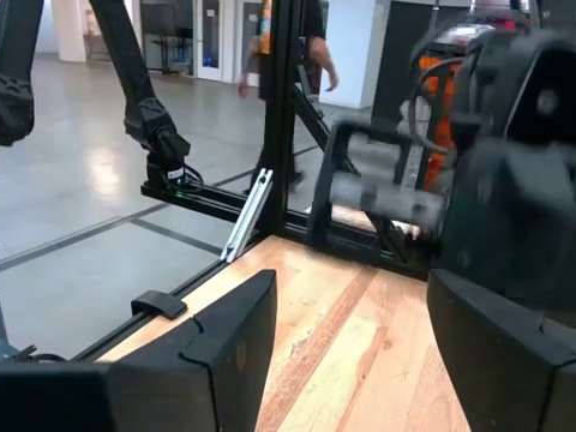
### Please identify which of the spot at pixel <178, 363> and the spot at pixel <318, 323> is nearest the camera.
The spot at pixel <178, 363> is closer to the camera.

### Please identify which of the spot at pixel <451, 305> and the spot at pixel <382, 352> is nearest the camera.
The spot at pixel <451, 305> is closer to the camera.

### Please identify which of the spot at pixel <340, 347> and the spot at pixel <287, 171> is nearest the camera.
The spot at pixel <340, 347> is closer to the camera.

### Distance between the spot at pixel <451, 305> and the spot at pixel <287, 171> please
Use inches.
Around 20.1 inches.

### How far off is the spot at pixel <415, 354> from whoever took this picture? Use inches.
17.3 inches, roughly.

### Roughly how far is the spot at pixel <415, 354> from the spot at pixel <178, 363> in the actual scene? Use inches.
approx 17.2 inches

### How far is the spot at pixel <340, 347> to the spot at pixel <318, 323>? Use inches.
About 1.7 inches.

